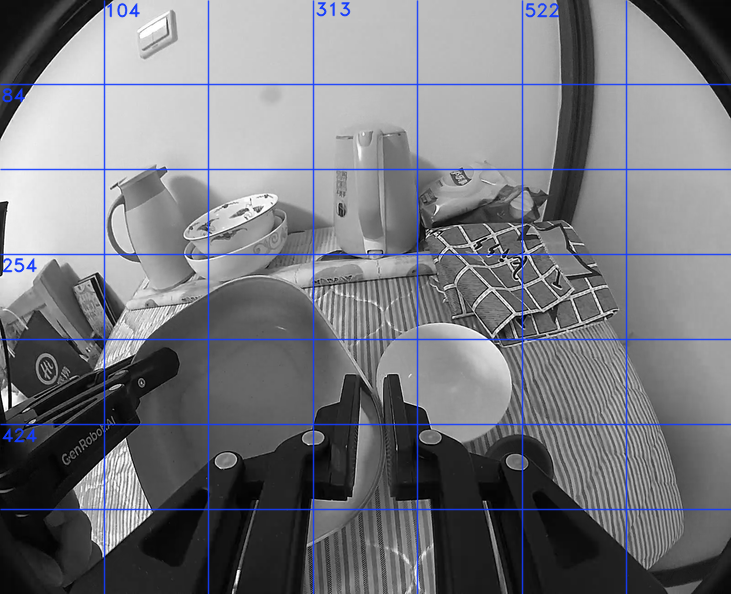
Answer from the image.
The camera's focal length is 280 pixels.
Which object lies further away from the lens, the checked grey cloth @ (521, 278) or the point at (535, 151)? the point at (535, 151)
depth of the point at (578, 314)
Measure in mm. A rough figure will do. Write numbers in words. three hundred twenty-one millimetres
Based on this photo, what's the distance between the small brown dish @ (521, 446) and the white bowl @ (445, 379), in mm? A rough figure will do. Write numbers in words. one hundred nine millimetres
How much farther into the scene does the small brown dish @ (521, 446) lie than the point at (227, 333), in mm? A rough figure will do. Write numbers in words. sixty millimetres
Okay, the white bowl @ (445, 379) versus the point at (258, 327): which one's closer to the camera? the point at (258, 327)
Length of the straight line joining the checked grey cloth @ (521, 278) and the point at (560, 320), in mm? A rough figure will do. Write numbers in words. eighty-two millimetres
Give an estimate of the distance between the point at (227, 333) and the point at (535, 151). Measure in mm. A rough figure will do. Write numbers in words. six hundred forty-four millimetres
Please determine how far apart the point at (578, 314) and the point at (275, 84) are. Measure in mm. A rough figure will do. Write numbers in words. six hundred thirteen millimetres
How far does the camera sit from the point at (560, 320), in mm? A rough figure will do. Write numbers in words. three hundred twenty-seven millimetres
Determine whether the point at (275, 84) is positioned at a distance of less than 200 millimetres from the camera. no
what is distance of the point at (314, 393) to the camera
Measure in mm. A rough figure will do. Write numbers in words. one hundred thirty-eight millimetres
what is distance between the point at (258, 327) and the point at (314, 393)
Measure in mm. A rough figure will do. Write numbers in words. fifty-two millimetres
